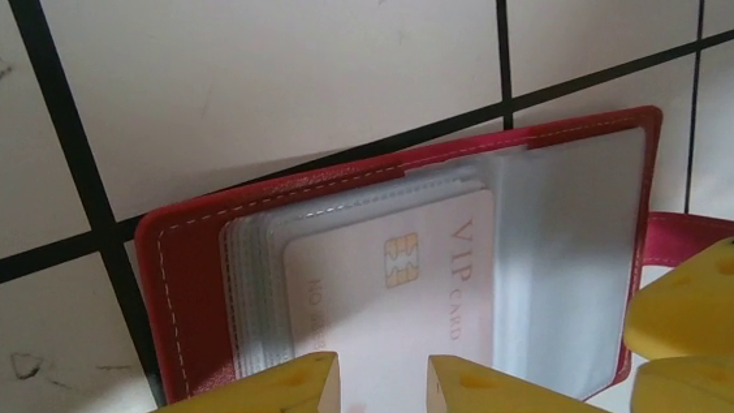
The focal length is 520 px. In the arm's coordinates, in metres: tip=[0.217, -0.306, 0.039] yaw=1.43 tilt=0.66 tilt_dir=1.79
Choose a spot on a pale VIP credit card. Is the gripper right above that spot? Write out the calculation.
Pale VIP credit card: at (400, 299)
Where the gripper would land: (333, 336)
Error right in the image ≈ 0.017 m
Error up in the image ≈ 0.004 m
Image right, in the arm's axes = (cos(yaw), sin(yaw)) = (cos(1.43), sin(1.43)) = (0.140, 0.990)
Image up, in the arm's axes = (-sin(yaw), cos(yaw)) = (-0.990, 0.140)
Move = error right × image right + error up × image up = 0.017 × (0.140, 0.990) + 0.004 × (-0.990, 0.140) = (-0.002, 0.017) m
New position = tip + move = (0.217, -0.306) + (-0.002, 0.017) = (0.215, -0.289) m
Length of the move = √((-0.002)² + 0.017²) = 0.017 m
Lined up (within 0.02 m)? 0.017 < 0.02, so yes
